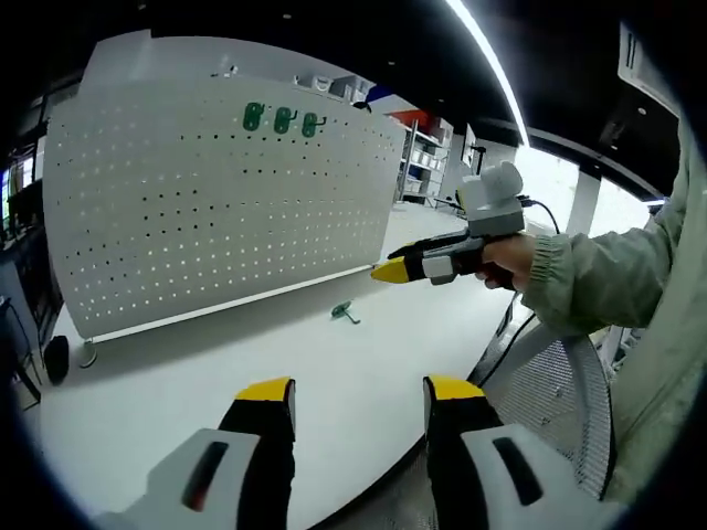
is the spot at column 479, row 234 behind the spot at column 244, row 366 depth-wise
Reply YES or NO.
=> NO.
The spot at column 484, row 150 or the spot at column 347, row 368: which one is nearer the camera?
=> The spot at column 347, row 368.
Is the spot at column 274, row 353 nearer than 200 mm to the camera or not? Reply YES or NO.
=> NO.
Depth of the spot at column 217, row 335 from the viewer (mm)? A rough figure will do.
=> 302 mm.
Any idea how far the spot at column 484, row 150 is from the spot at column 347, row 368 (mm)? A rough figure will do.
=> 2298 mm.
